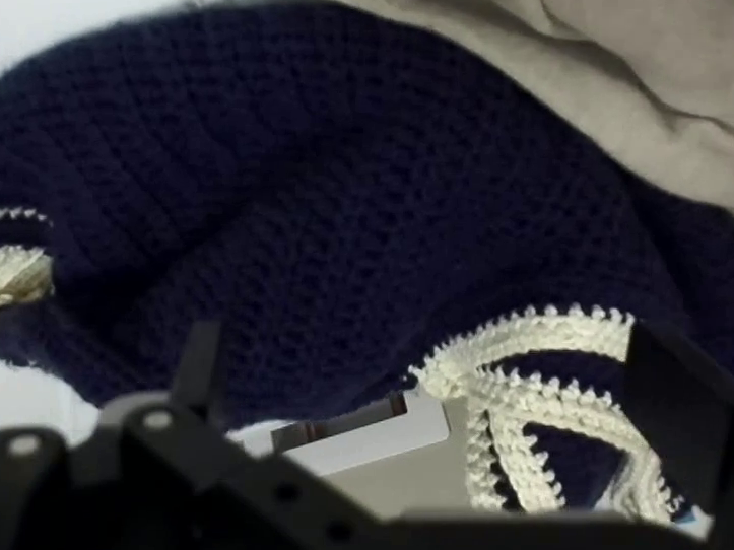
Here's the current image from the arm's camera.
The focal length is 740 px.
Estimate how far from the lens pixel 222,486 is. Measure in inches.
3.6 in
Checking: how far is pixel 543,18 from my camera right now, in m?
0.260 m
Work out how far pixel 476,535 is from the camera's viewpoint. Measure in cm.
9.6 cm
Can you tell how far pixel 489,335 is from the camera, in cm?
29.8 cm
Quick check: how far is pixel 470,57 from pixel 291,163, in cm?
7.5 cm
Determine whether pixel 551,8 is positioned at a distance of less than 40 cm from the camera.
yes
